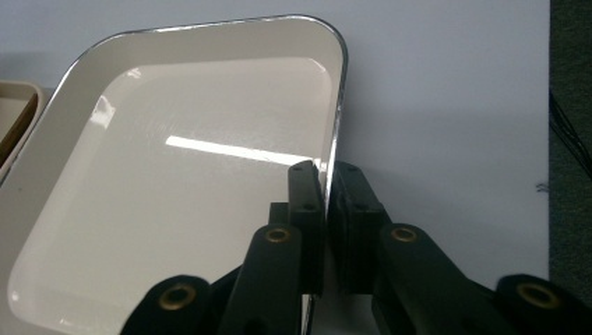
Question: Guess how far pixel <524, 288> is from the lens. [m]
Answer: 0.054 m.

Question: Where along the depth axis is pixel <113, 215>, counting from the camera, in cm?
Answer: 14.7 cm.

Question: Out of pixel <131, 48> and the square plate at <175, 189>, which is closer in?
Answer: The square plate at <175, 189>.

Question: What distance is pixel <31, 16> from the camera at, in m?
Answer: 0.283 m.

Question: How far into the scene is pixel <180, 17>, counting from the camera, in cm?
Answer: 20.2 cm.

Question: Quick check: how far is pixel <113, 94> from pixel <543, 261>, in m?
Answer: 0.222 m.

